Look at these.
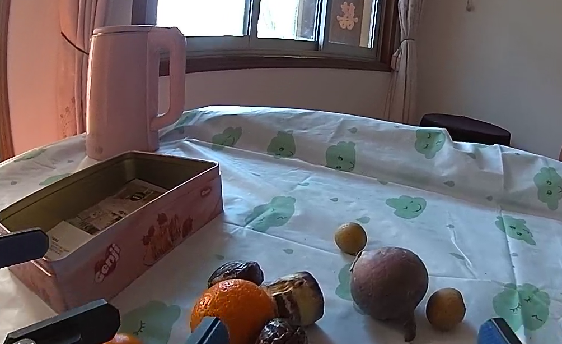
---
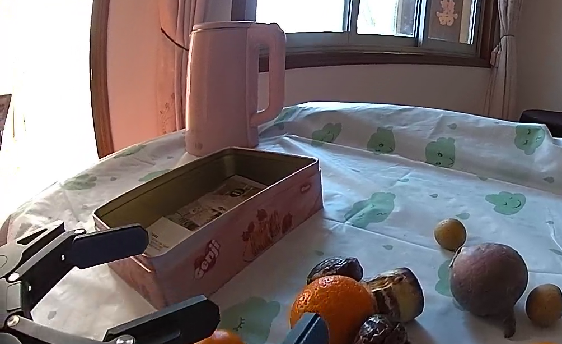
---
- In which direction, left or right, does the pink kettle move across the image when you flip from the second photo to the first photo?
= left
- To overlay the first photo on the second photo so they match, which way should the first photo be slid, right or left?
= right
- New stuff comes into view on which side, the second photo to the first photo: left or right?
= right
